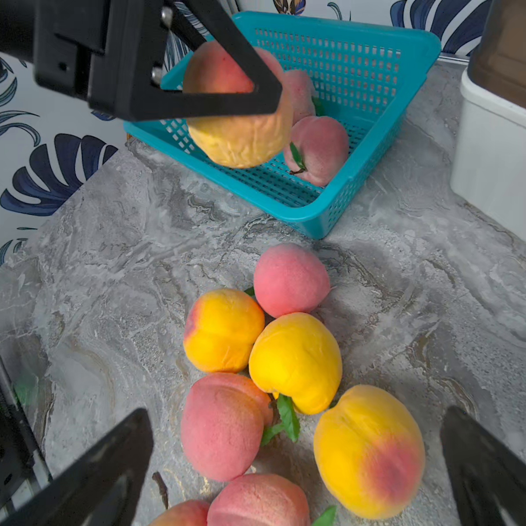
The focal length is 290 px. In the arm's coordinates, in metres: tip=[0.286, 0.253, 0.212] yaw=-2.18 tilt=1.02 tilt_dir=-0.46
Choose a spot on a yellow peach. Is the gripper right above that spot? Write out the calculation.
Yellow peach: at (369, 451)
Where the gripper would land: (344, 436)
Offset right in the image ≈ 0.017 m
Offset up in the image ≈ -0.007 m
Image right, in the arm's axes = (cos(yaw), sin(yaw)) = (cos(-2.18), sin(-2.18)) = (-0.572, -0.820)
Image up, in the arm's axes = (-sin(yaw), cos(yaw)) = (0.820, -0.572)
Move = offset right × image right + offset up × image up = 0.017 × (-0.572, -0.820) + (-0.007) × (0.820, -0.572) = (-0.015, -0.010) m
Target = tip + move = (0.286, 0.253) + (-0.015, -0.010) = (0.271, 0.243) m
Distance to move = √((-0.015)² + (-0.010)²) = 0.018 m
Lined up (within 0.02 m)? 0.018 < 0.02, so yes
